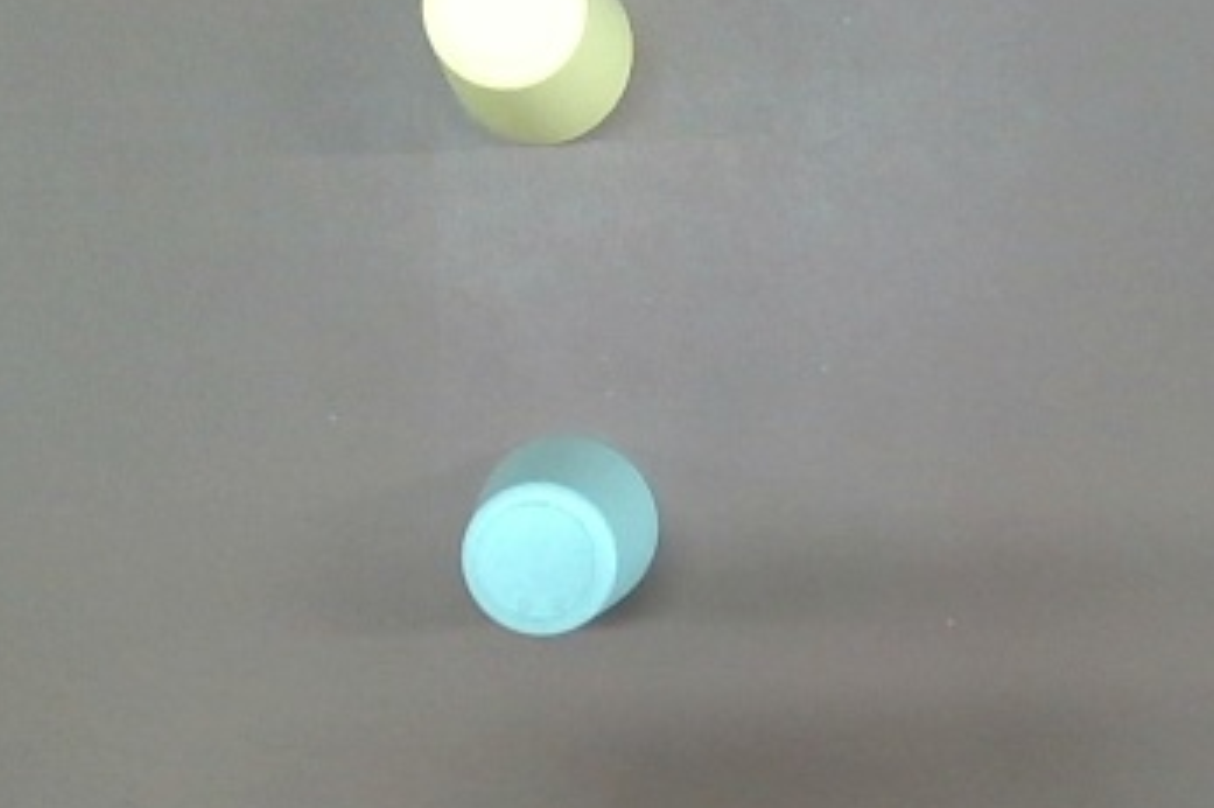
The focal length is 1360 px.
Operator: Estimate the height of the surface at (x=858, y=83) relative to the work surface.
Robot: 0.0 centimeters
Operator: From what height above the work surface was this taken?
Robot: 56.2 centimeters
